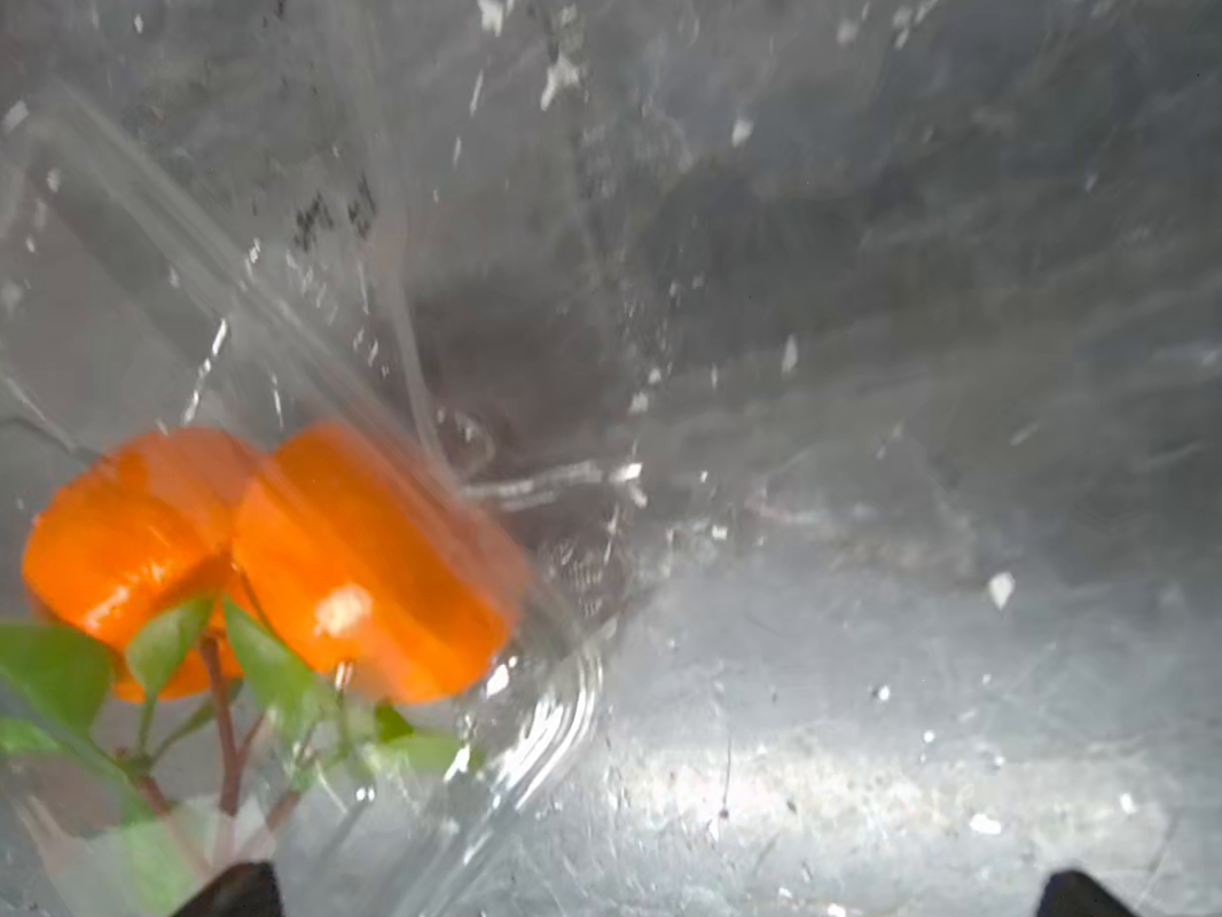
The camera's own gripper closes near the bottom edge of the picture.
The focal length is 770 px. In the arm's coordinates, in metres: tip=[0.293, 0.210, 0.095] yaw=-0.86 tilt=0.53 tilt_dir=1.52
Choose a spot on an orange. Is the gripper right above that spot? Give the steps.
Orange: at (382, 574)
Spot straight below the gripper: (821, 668)
Offset right in the picture: about -0.089 m
Offset up in the picture: about 0.020 m
Picture right, in the arm's axes = (cos(yaw), sin(yaw)) = (cos(-0.86), sin(-0.86)) = (0.652, -0.758)
Picture up, in the arm's axes = (-sin(yaw), cos(yaw)) = (0.758, 0.652)
Move = offset right * picture right + offset up * picture up = -0.089 * (0.652, -0.758) + 0.020 * (0.758, 0.652) = (-0.043, 0.081) m
New position = tip + move = (0.293, 0.210) + (-0.043, 0.081) = (0.250, 0.291) m
Length of the move = sqrt((-0.043)^2 + 0.081^2) = 0.092 m
Lined up (within 0.02 m)? 0.092 >= 0.02, so no
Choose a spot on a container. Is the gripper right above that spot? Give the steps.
Container: at (84, 331)
Spot straight below the gripper: (821, 668)
Offset right in the picture: about -0.242 m
Offset up in the picture: about 0.074 m
Picture right, in the arm's axes = (cos(yaw), sin(yaw)) = (cos(-0.86), sin(-0.86)) = (0.652, -0.758)
Picture up, in the arm's axes = (-sin(yaw), cos(yaw)) = (0.758, 0.652)
Move = offset right * picture right + offset up * picture up = -0.242 * (0.652, -0.758) + 0.074 * (0.758, 0.652) = (-0.102, 0.232) m
New position = tip + move = (0.293, 0.210) + (-0.102, 0.232) = (0.191, 0.442) m
Length of the move = sqrt((-0.102)^2 + 0.232^2) = 0.253 m
Lined up (within 0.02 m)? 0.253 >= 0.02, so no
